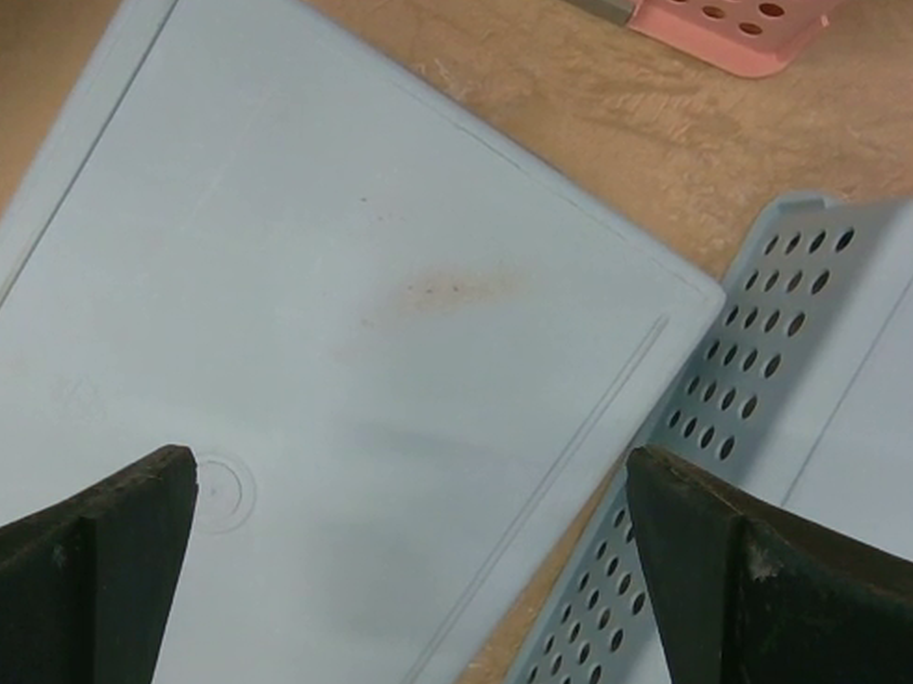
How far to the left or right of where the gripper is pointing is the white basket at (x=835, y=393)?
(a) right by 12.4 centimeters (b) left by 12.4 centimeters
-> (a) right by 12.4 centimeters
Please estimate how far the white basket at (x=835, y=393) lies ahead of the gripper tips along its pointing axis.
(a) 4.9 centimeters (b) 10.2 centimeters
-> (a) 4.9 centimeters
